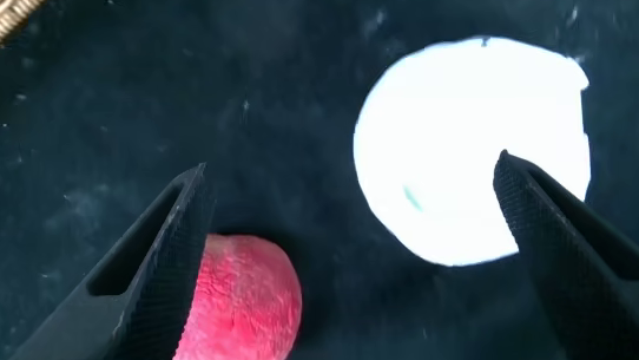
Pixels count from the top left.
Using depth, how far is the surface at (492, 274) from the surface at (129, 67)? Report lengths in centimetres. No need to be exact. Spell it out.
twenty-two centimetres
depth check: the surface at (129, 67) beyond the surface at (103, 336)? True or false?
true
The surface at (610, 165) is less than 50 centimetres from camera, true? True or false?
true
